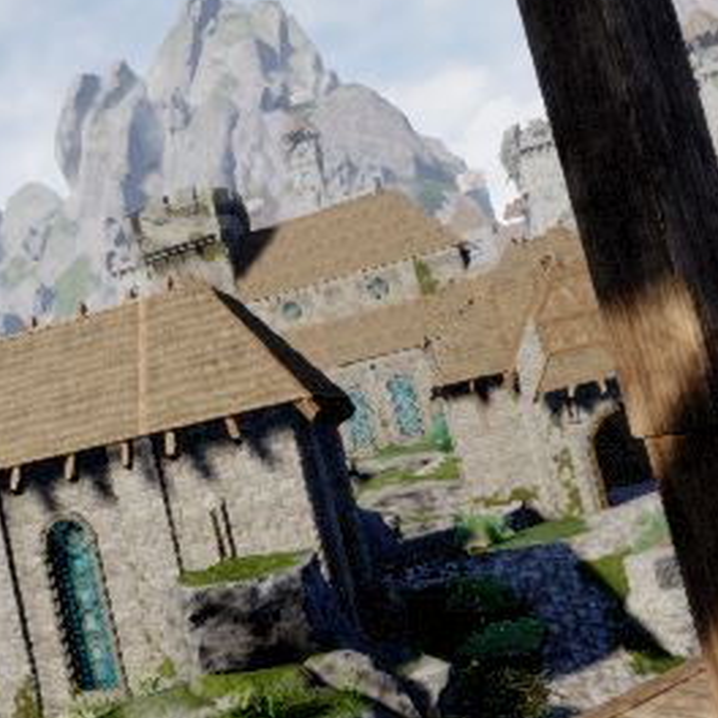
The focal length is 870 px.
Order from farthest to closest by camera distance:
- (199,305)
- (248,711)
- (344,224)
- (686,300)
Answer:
1. (344,224)
2. (199,305)
3. (248,711)
4. (686,300)

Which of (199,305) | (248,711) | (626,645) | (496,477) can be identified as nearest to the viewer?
(248,711)

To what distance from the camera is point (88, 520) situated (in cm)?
1817

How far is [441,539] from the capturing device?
32862mm

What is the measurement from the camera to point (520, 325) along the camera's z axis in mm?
38363

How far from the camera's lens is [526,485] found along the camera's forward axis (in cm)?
3812

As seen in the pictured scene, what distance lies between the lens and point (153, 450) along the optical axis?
18.0 meters

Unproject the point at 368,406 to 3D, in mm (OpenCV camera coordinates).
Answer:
(168, 3176, 56686)

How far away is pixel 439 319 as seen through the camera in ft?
177

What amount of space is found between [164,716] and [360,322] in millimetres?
45603

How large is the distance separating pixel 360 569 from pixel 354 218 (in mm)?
43331

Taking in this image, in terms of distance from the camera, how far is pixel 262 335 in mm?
20391

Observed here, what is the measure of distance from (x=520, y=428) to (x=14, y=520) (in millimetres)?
24325

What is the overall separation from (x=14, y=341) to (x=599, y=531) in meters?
20.4

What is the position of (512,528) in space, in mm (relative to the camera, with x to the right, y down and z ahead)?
(5414, 6521, 34717)

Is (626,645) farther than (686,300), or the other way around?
(626,645)

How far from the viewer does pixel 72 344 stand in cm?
1954

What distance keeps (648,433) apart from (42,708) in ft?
61.3

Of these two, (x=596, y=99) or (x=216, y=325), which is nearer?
(x=596, y=99)

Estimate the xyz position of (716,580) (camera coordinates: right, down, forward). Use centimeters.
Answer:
(95, 62, 266)

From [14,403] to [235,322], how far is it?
17.9 ft

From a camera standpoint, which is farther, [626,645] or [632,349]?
[626,645]

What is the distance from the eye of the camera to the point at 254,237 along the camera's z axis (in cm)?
6384
